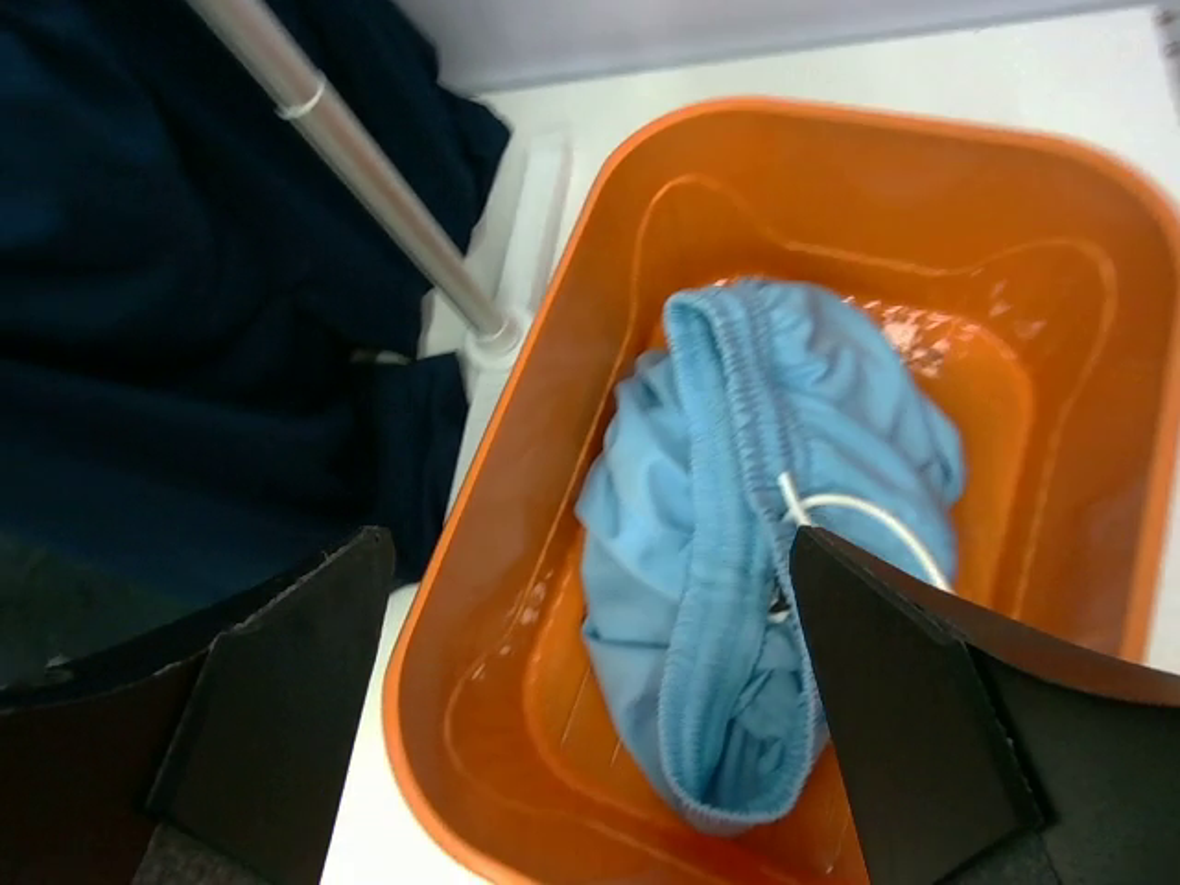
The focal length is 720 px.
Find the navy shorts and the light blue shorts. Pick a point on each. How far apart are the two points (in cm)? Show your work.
Navy shorts: at (166, 275), depth ~ 31.2 cm
Light blue shorts: at (738, 498), depth ~ 38.5 cm
Gap across the image ~ 28.2 cm
Depth gap = 38.5 - 31.2 = 7.3 cm
Straight-line distance = sqrt(gap across the image**2 + depth gap**2) = sqrt(28.2**2 + 7.3**2) = 29.1 cm
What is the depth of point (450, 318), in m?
0.563
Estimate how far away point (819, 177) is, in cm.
39.7
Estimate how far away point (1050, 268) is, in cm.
37.6
